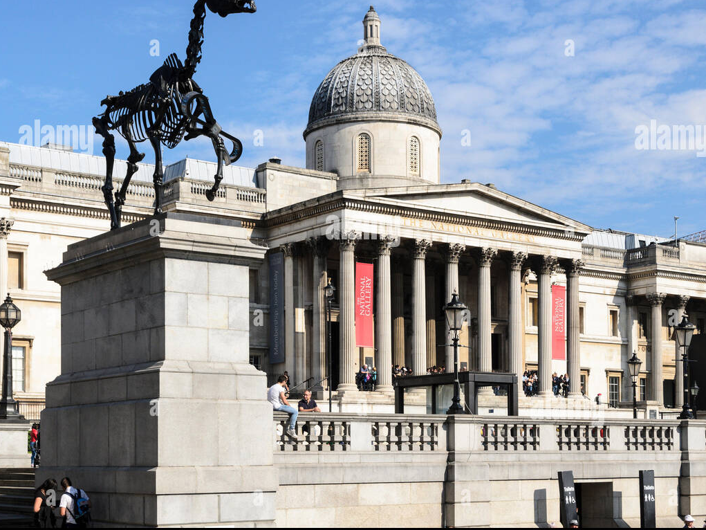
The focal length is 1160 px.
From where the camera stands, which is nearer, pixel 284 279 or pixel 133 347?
pixel 133 347

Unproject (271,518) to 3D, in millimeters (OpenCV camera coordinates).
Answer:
(-1193, 3705, 16962)

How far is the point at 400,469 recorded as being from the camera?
22.1 m

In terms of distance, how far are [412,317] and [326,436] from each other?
36746 mm

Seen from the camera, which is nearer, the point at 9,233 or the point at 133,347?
the point at 133,347

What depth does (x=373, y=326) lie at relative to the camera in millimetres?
55411

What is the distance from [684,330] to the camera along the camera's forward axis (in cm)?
3502

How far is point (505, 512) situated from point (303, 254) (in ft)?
112

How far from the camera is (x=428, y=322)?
201ft

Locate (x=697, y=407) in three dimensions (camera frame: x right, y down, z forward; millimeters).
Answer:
(10310, 4275, 34615)

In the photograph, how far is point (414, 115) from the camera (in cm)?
6444

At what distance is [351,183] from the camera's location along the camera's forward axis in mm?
63206

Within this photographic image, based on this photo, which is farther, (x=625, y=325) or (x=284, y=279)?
(x=625, y=325)

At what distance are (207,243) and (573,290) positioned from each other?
48.4 m

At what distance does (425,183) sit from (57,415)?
4706 centimetres

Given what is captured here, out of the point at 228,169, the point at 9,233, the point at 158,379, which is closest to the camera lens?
the point at 158,379

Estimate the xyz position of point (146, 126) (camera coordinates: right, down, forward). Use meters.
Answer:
(-3.40, -2.28, 19.08)

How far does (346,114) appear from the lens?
6410 centimetres

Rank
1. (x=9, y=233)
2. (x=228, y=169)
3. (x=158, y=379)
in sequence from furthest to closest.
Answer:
(x=228, y=169), (x=9, y=233), (x=158, y=379)

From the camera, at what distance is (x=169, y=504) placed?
51.9ft

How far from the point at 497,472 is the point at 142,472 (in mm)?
9708

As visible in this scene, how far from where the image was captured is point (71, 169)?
6042 centimetres

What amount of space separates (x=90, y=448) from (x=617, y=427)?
43.2 feet
